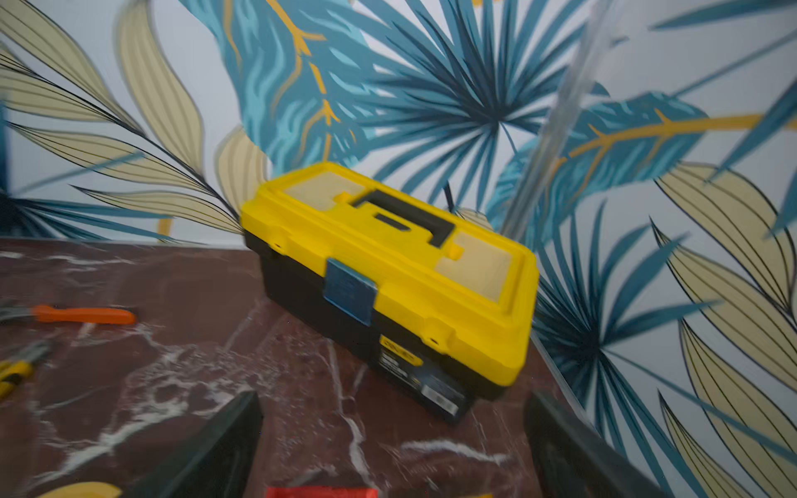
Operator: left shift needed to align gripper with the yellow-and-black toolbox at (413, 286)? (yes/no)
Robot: no
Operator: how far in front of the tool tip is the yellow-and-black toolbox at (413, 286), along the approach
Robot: In the pointing direction, the distance still to close between the jaws and the yellow-and-black toolbox at (413, 286) is 16.5 cm.
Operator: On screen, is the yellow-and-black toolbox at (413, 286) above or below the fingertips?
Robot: The yellow-and-black toolbox at (413, 286) appears above the fingertips in the frame.
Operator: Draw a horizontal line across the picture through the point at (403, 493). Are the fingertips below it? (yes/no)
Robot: No.
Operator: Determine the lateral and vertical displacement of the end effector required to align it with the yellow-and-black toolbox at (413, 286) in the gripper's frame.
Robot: The sideways and vertical offset from the gripper's axis to the yellow-and-black toolbox at (413, 286) is 2.0 cm right and 6.7 cm down.
